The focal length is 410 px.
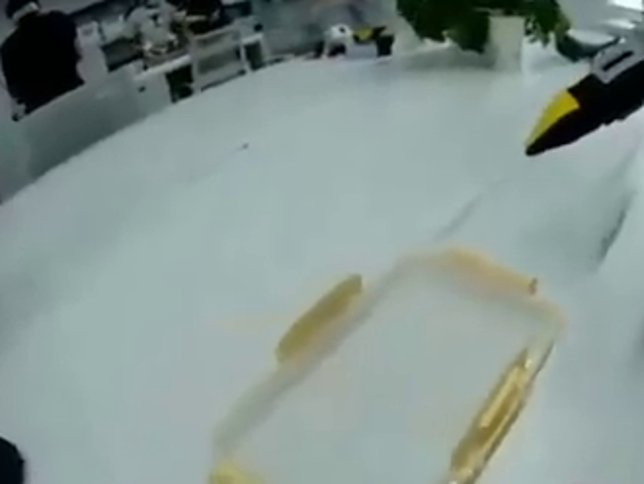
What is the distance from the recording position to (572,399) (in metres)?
0.160

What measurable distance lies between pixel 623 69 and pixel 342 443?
27.0 centimetres

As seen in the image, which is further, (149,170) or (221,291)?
(149,170)

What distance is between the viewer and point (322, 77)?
0.854 meters

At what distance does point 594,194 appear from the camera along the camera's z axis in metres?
0.305

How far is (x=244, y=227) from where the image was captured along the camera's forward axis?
13.80 inches

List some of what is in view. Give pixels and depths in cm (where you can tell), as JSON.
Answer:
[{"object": "white table", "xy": [162, 250], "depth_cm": 35.0}, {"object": "clear plastic food container", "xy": [387, 416]}, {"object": "potted plant", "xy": [471, 0], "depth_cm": 67.0}]

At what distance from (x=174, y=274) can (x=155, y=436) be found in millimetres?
147

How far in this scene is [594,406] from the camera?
0.153 meters

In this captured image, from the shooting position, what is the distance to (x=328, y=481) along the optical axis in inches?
6.11

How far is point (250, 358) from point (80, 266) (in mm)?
253

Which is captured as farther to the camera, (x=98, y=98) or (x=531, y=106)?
(x=98, y=98)

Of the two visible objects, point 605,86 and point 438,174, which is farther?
point 438,174

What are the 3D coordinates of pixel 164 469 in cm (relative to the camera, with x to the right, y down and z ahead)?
(-8.2, 10.8, 17.3)

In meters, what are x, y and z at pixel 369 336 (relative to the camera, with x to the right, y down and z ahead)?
(0.026, 0.051, 0.221)

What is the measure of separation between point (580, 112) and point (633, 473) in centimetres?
20.3

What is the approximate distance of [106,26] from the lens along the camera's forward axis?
11.524 feet

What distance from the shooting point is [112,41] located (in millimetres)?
3574
